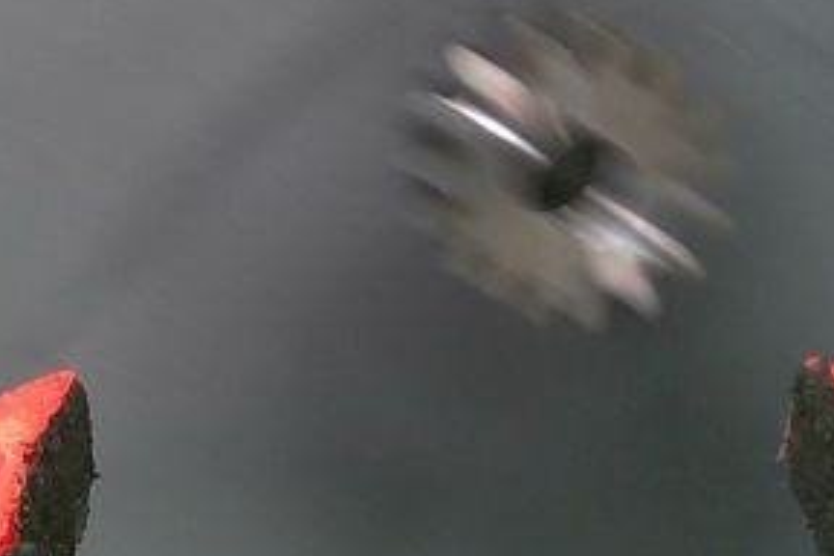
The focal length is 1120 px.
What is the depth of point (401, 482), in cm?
19.0
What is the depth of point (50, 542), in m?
0.08
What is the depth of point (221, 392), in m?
0.18
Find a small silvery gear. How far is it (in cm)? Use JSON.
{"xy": [563, 160], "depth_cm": 17.9}
